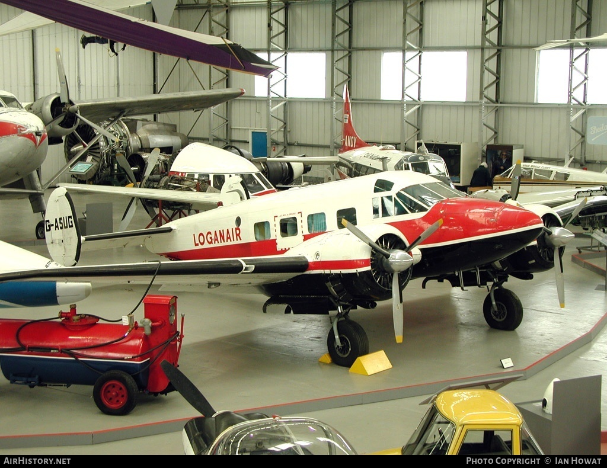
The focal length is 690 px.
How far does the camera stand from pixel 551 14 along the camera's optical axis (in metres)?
26.7

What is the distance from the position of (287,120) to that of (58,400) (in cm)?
2765

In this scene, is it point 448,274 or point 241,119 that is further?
point 241,119

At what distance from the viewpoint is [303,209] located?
1151 centimetres

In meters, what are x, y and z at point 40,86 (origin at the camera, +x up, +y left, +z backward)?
(7.07, 12.65, -33.09)

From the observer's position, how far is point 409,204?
11000 mm

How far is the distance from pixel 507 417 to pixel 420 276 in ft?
19.1

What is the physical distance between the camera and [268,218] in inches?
466

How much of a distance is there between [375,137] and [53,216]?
72.6ft

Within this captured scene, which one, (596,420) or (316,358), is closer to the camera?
(596,420)

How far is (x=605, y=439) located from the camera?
7.34 meters

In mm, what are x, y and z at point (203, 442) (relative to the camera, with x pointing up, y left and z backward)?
(-1616, 779, -5348)

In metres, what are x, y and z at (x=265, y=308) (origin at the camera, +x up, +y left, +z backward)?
(-1.20, 0.60, -10.99)

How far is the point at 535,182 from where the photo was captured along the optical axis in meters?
22.8

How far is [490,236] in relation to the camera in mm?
10352

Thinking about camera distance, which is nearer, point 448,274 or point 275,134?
point 448,274

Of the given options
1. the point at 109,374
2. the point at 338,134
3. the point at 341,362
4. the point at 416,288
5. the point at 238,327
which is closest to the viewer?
the point at 109,374

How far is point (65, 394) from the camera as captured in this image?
9.21 m

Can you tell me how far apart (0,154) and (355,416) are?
1216 centimetres

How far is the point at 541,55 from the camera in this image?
2752cm

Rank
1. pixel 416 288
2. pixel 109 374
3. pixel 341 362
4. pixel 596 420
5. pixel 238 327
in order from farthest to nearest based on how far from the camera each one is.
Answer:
pixel 416 288
pixel 238 327
pixel 341 362
pixel 109 374
pixel 596 420

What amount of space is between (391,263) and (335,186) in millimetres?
2537

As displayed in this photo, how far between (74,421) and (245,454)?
4101mm
